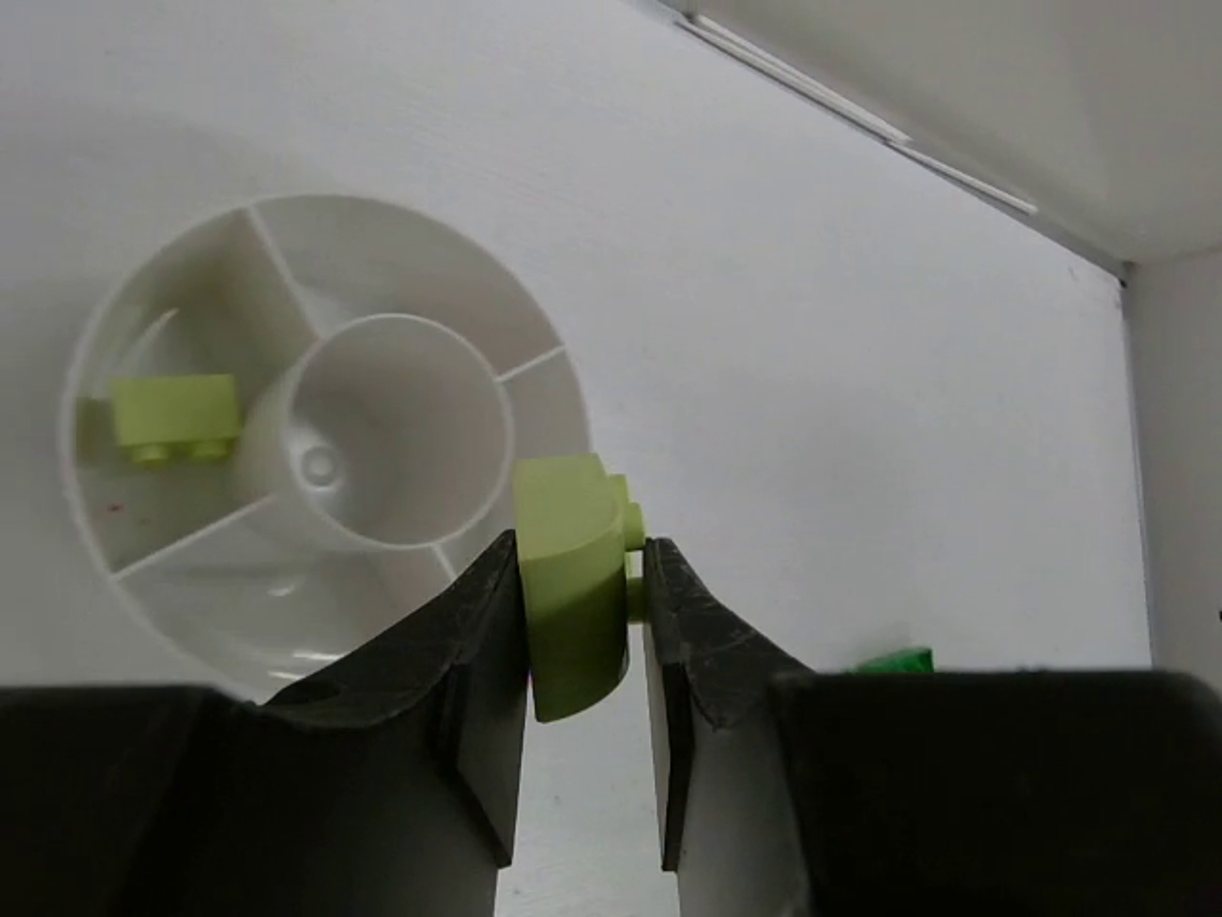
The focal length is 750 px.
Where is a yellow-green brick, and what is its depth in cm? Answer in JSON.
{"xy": [564, 507], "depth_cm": 13.8}
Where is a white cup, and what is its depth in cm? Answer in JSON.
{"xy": [363, 411], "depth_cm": 26.1}
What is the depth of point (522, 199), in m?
0.36
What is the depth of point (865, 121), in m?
0.55
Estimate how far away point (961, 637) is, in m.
0.54
